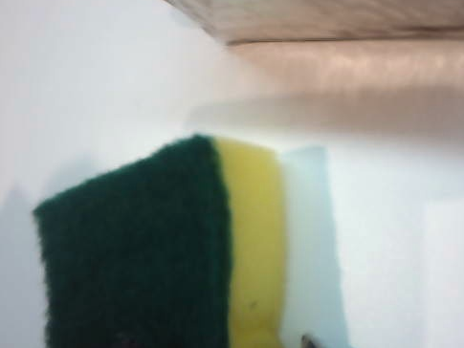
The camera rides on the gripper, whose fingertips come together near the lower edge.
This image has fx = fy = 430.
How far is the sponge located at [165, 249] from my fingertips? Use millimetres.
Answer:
24 mm
